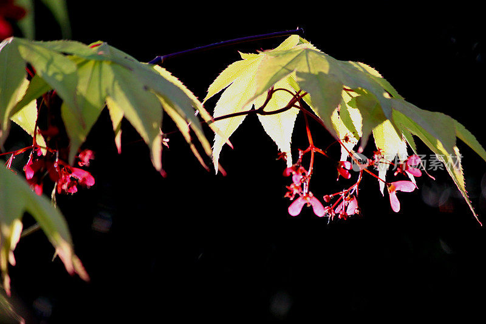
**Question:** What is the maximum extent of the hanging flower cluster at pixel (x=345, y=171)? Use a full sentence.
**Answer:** The true length of the hanging flower cluster at pixel (x=345, y=171), not its pixel size, is 0.061 metres.

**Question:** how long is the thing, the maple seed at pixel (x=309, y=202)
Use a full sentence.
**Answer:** In the real world, the longest dimension of the maple seed at pixel (x=309, y=202) is about 0.016 metres.

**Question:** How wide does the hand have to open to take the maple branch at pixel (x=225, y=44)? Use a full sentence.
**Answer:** The breadth of the maple branch at pixel (x=225, y=44) is about 0.002 metres.

